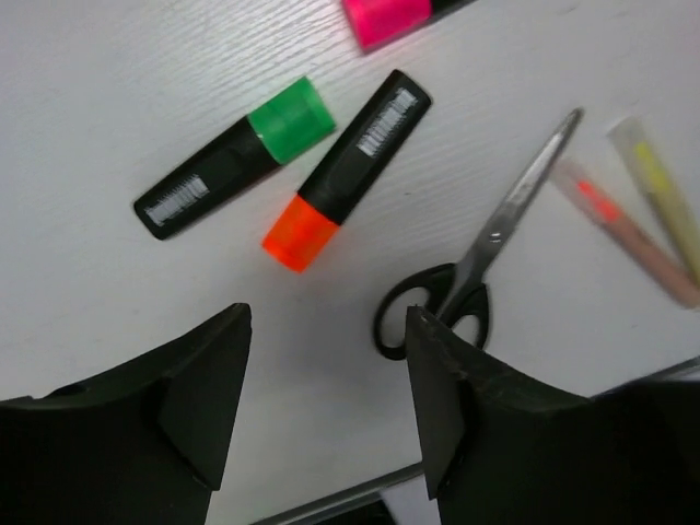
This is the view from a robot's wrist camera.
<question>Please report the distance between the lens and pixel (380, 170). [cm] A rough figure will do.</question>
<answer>Approximately 20 cm.</answer>
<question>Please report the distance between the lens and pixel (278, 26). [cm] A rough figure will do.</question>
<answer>Approximately 19 cm.</answer>
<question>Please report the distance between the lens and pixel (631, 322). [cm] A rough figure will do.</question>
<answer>Approximately 24 cm.</answer>
